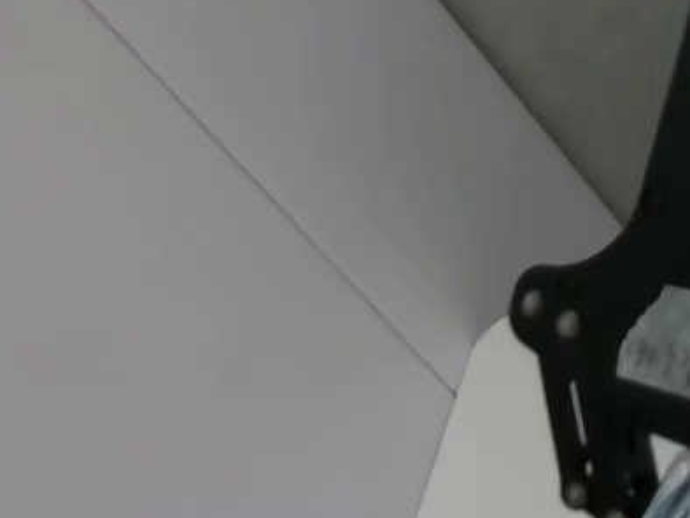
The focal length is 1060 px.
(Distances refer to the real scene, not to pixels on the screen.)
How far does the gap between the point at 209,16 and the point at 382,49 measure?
0.178 metres

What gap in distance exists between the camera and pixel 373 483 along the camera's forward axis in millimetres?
620

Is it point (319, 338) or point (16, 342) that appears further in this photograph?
point (319, 338)

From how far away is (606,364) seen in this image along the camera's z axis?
164 millimetres

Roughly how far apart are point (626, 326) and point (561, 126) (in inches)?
33.47

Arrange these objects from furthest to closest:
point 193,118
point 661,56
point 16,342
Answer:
point 661,56 → point 193,118 → point 16,342

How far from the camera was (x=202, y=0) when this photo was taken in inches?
26.47

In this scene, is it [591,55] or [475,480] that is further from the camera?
[591,55]

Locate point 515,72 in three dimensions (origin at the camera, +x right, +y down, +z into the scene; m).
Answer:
(0.154, -0.168, 0.970)

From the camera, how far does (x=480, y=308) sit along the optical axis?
2.536 ft

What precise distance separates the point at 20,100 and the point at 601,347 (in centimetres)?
43.5

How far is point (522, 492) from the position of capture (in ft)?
1.805

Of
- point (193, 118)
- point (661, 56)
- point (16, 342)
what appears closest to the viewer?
point (16, 342)

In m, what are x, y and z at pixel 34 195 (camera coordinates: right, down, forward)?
(-0.150, -0.031, 0.522)

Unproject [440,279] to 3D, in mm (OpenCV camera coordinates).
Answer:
(67, 14, 750)

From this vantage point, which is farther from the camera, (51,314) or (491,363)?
(491,363)

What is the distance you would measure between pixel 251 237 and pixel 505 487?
20.3cm

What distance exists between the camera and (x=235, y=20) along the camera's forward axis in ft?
2.267

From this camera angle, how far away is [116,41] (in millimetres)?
606

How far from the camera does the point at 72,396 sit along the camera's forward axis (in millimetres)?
494

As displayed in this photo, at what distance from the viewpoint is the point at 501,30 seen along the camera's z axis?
95.4 centimetres

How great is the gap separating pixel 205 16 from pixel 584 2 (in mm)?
400

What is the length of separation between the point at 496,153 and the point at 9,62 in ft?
1.471
